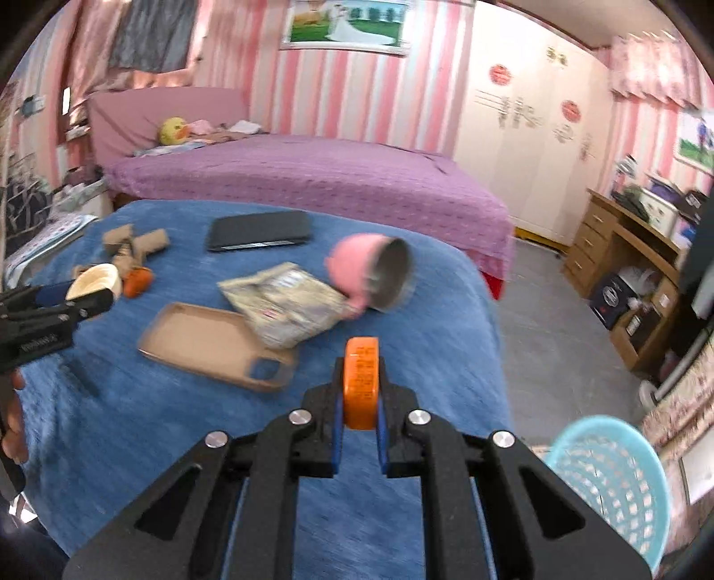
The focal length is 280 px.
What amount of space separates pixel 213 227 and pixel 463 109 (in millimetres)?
2194

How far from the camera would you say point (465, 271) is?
1.255 feet

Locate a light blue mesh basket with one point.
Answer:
(612,486)

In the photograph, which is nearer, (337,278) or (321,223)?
(337,278)

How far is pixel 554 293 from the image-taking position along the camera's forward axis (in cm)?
146.0

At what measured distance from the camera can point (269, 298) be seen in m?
0.26

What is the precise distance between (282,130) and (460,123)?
1845 mm

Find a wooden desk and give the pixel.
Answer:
(625, 250)

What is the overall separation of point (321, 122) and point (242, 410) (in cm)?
296.0

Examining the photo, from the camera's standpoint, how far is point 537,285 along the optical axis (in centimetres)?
150.3

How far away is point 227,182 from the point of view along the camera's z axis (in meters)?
0.94

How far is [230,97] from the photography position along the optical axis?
81.44 inches

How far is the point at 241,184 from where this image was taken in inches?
37.20

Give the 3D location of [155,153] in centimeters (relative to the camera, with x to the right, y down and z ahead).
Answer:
(-124.8, -85.9, 118.3)

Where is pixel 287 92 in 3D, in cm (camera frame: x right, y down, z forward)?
(-74.3, -212.3, 227.4)

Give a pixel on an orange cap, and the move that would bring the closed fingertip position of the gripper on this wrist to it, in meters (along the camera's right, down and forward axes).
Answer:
[362, 384], offset (0.000, -0.005, -0.037)

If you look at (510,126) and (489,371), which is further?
(510,126)

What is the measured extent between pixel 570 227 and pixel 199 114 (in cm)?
357.4

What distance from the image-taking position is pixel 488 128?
69.50 inches

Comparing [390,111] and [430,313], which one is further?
[390,111]
